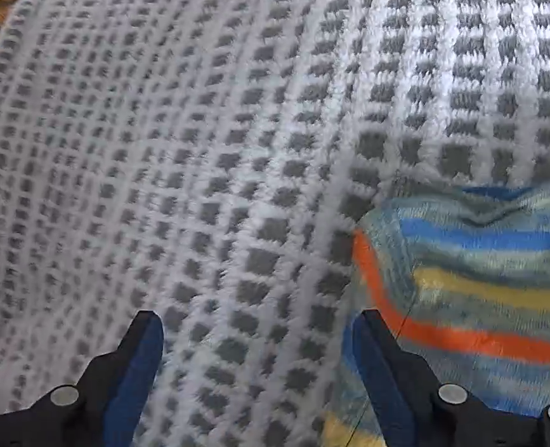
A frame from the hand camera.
[INFO] viewer distance to the blanket at (313, 34) (cm): 30.3
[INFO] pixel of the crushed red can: no crushed red can in view
